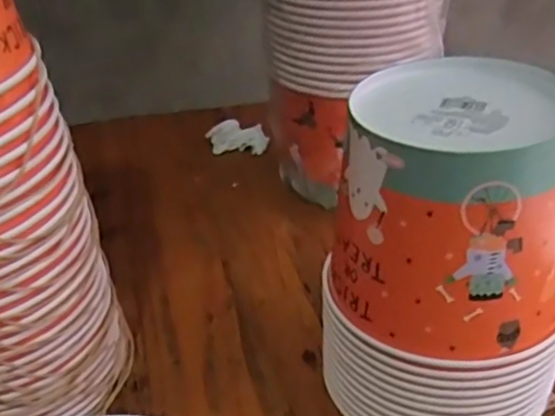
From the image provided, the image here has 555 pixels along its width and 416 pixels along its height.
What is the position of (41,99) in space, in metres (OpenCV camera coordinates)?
(-0.142, -0.065, 0.396)

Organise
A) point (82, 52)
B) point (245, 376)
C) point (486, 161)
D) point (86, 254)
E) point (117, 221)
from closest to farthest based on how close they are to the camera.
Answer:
point (486, 161) < point (86, 254) < point (245, 376) < point (117, 221) < point (82, 52)

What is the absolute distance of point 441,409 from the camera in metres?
0.427

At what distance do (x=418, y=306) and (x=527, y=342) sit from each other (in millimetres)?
71

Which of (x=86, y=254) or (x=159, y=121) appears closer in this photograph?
(x=86, y=254)

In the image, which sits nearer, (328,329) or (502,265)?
(502,265)

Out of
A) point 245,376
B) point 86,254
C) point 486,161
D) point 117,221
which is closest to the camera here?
point 486,161

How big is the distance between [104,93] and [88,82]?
0.026 metres

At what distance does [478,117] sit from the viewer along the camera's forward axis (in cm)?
39.6

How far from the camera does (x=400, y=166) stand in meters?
0.360

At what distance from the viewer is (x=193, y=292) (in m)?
0.601

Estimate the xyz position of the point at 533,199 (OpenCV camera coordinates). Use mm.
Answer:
(136, -4, 360)

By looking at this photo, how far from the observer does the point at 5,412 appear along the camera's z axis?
1.440 feet

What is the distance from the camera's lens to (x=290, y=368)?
52.0cm

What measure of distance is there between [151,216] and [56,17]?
0.299 meters

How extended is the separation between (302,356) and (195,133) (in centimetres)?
40.9

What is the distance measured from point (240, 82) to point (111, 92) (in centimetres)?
17.3

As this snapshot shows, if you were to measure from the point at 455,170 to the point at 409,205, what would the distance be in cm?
3.0

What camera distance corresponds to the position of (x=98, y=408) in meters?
0.491

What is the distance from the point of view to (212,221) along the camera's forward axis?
685 mm

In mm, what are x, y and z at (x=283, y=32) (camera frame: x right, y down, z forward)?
(5, -158, 614)

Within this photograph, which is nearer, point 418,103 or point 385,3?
point 418,103

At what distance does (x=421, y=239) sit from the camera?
1.217 feet
